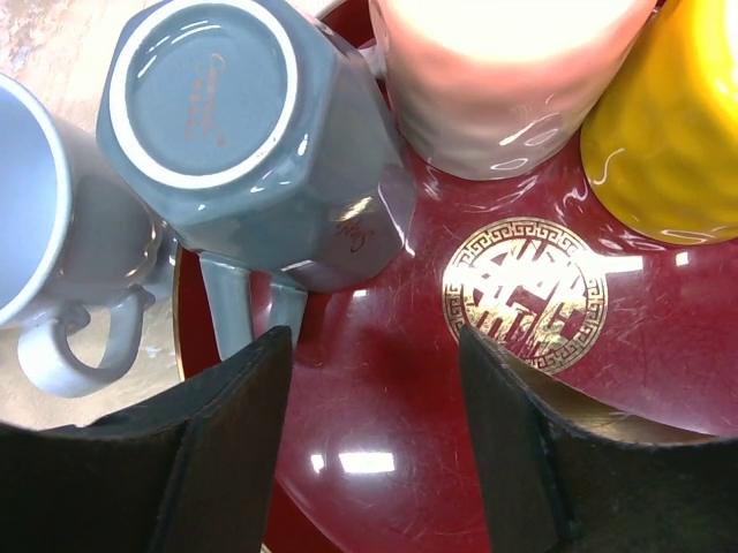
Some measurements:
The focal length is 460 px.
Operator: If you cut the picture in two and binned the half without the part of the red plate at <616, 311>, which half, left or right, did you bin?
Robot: left
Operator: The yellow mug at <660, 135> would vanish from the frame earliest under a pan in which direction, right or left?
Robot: left
